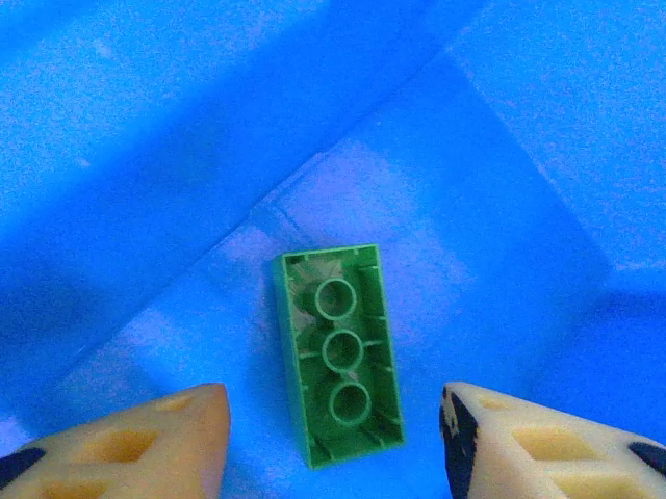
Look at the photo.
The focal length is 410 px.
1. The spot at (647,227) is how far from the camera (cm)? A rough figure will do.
16 cm
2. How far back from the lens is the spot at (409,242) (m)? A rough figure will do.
0.16 m
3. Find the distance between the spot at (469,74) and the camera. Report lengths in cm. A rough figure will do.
16 cm
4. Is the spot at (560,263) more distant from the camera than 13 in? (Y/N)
N
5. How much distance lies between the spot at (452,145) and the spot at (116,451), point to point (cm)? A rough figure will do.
15 cm
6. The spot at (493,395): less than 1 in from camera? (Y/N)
N
